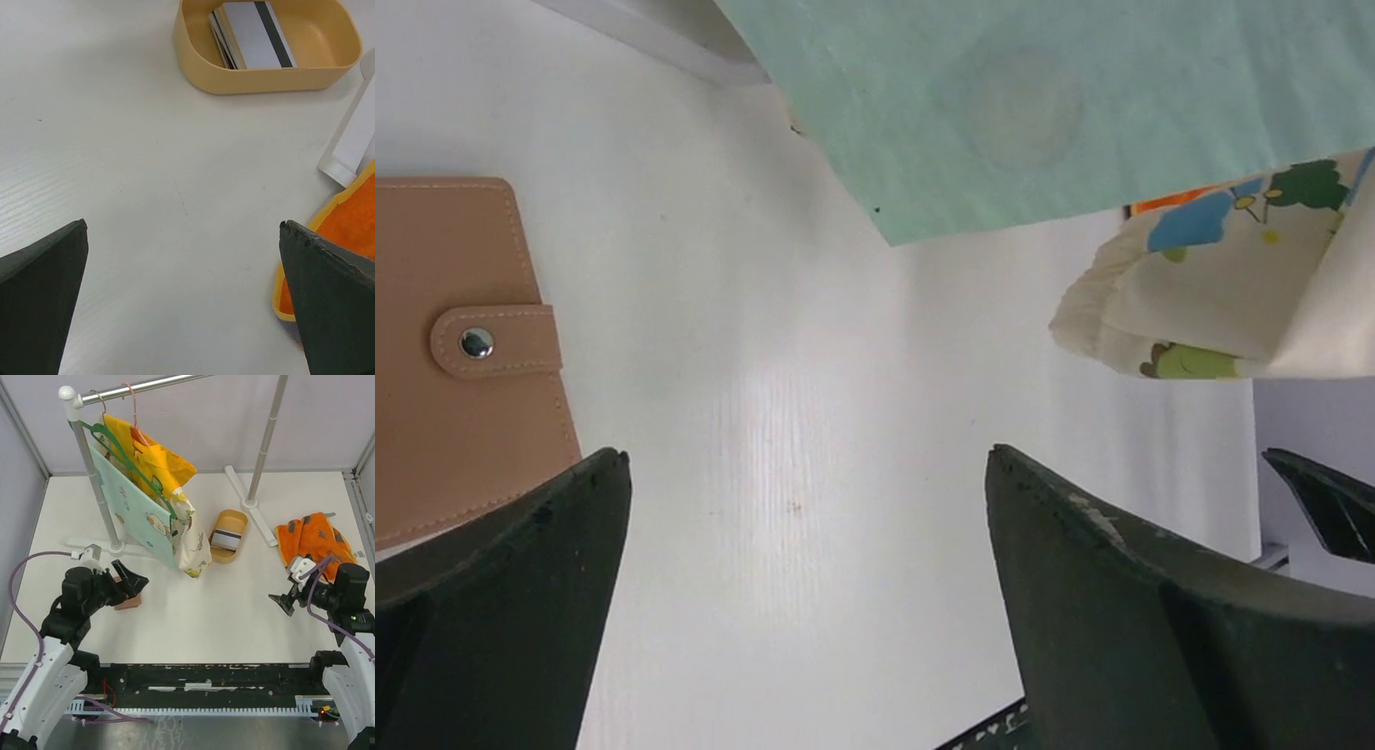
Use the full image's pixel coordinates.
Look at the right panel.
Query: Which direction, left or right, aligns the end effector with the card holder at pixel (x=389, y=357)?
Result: Left, judging by the image.
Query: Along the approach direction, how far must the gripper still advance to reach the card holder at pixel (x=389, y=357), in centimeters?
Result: About 4.6 centimeters along the axis.
